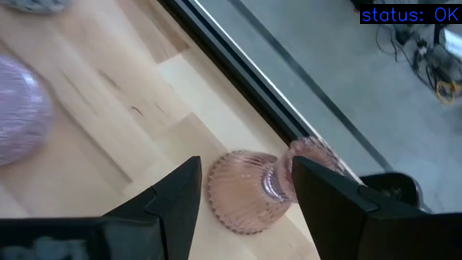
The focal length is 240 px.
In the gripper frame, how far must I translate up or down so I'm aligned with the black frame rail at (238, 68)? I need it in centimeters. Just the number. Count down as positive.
-3.0
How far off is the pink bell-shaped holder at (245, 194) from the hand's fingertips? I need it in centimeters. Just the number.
6.4
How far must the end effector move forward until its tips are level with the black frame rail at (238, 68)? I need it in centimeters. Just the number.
12.9
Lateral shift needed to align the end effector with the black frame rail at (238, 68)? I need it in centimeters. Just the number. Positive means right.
-0.2
